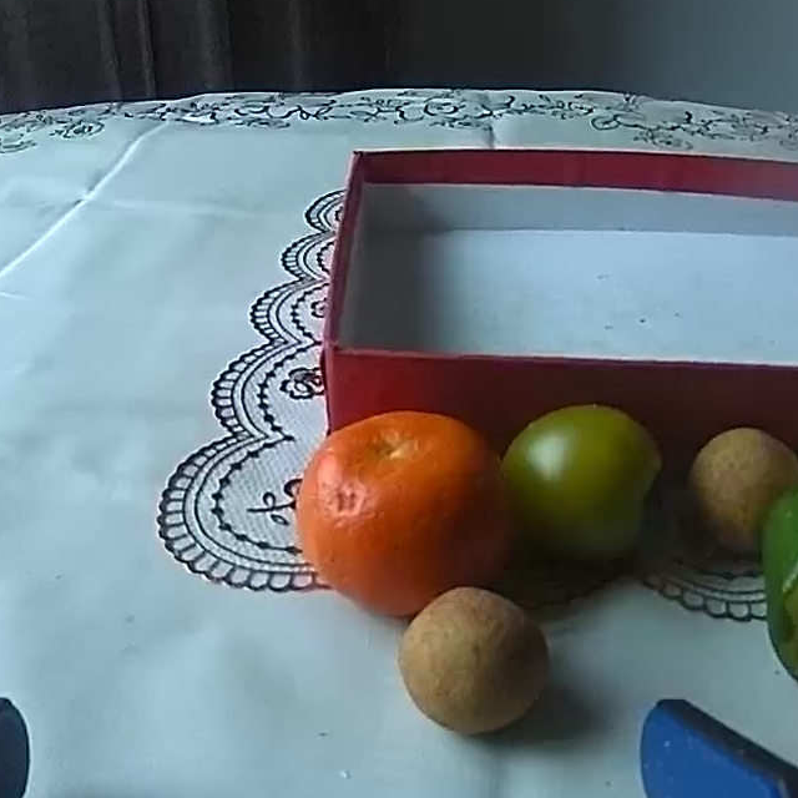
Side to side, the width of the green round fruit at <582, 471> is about 3.2 cm.
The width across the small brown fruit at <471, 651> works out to 2.6 cm.
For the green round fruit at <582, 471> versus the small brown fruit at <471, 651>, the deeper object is the green round fruit.
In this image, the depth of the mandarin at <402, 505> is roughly 17.9 cm.
